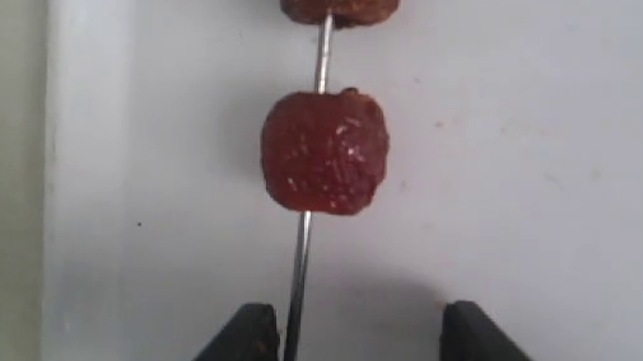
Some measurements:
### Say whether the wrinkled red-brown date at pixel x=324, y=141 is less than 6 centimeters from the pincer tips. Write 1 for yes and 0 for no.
1

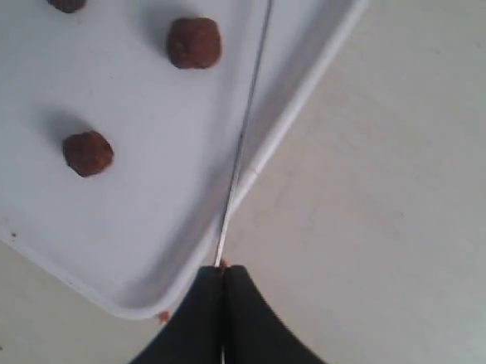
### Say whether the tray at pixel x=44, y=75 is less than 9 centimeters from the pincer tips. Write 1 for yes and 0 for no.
0

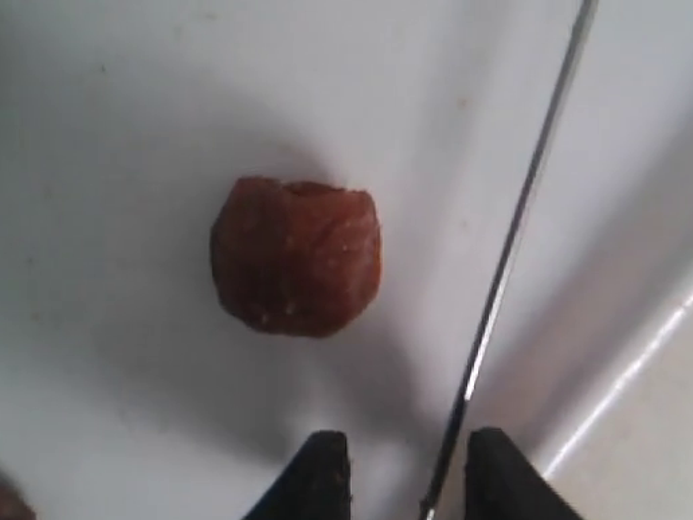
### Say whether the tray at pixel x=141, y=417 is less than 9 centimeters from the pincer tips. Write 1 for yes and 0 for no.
1

